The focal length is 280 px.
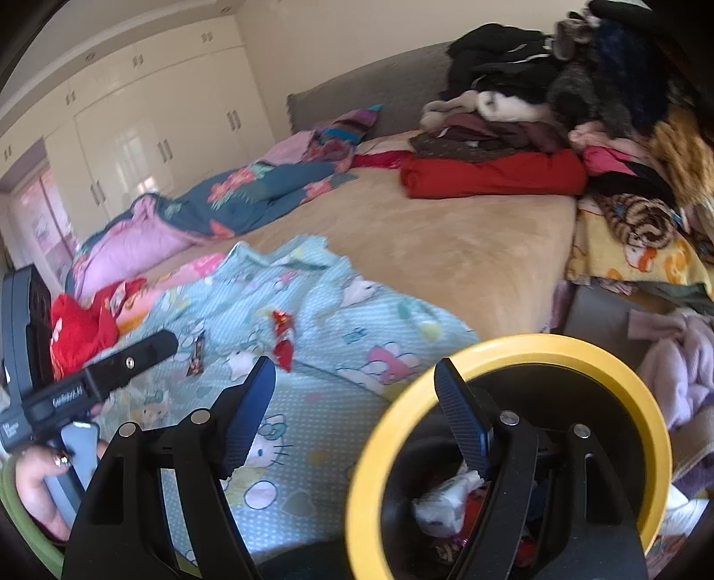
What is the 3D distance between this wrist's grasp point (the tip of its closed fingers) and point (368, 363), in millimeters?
155

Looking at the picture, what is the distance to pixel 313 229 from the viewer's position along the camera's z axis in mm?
703

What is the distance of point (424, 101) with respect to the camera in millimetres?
1131

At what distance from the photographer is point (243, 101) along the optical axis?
89.13 inches

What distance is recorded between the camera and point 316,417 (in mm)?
247

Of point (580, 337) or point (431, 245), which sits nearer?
point (431, 245)

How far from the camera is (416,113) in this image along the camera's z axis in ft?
3.924

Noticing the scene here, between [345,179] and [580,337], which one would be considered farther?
[345,179]

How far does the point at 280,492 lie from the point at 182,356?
0.288 meters

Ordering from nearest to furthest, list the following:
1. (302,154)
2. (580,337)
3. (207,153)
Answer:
(580,337), (302,154), (207,153)

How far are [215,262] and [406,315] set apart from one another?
542 mm

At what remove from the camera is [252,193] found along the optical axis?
34.62 inches

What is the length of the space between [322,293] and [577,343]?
0.326 metres

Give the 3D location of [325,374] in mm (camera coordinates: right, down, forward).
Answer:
(-32, 90, 291)

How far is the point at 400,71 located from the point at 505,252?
1.367 meters

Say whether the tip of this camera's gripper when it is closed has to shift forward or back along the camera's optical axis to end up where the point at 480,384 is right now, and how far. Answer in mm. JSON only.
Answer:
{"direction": "forward", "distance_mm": 83}

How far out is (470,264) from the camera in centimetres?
38.9

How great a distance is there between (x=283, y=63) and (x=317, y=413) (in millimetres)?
2849

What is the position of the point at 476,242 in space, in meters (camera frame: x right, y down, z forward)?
(0.210, -0.088, 0.437)

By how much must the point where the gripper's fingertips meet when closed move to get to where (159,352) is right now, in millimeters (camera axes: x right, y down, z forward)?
(-120, 0, 4)

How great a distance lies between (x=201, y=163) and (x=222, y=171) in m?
0.255

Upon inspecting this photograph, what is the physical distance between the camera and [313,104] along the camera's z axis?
1711 millimetres

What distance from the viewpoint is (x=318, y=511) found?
7.23 inches

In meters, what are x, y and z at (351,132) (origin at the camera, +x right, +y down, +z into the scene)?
(-0.022, -0.918, 1.374)

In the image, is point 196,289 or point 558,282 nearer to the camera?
point 196,289

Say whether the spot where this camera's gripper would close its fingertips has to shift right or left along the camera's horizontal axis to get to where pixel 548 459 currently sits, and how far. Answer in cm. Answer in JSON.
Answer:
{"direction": "right", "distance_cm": 5.9}

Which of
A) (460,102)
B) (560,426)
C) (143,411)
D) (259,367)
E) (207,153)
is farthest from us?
(207,153)
